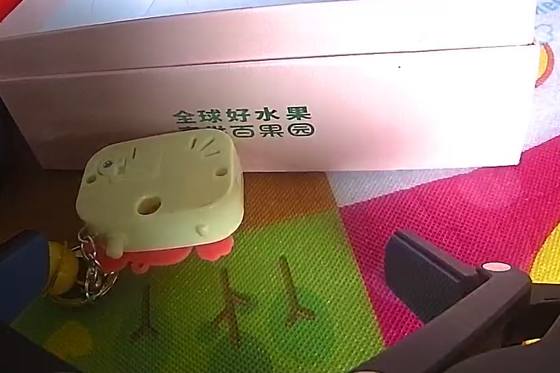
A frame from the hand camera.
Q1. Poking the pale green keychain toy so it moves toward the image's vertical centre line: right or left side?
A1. left

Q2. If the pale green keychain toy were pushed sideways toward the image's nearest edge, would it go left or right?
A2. left

